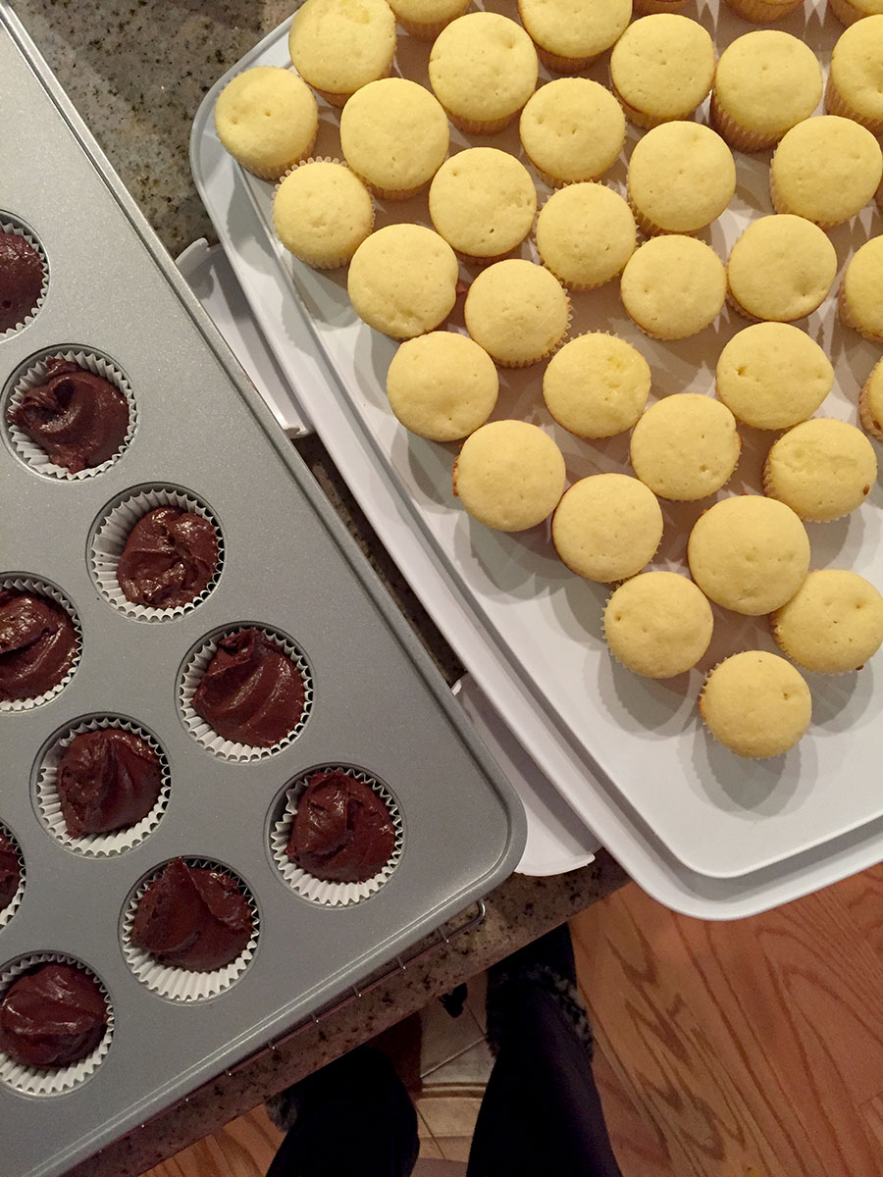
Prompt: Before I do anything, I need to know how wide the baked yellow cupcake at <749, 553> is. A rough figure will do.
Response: About 4cm.

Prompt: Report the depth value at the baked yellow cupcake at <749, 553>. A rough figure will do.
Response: About 34cm.

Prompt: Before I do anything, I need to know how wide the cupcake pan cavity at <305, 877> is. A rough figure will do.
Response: About 5cm.

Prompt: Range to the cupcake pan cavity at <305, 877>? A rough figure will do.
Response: About 35cm.

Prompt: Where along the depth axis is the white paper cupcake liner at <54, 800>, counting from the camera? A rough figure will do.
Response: About 35cm.

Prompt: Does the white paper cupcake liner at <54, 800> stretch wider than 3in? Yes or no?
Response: No.

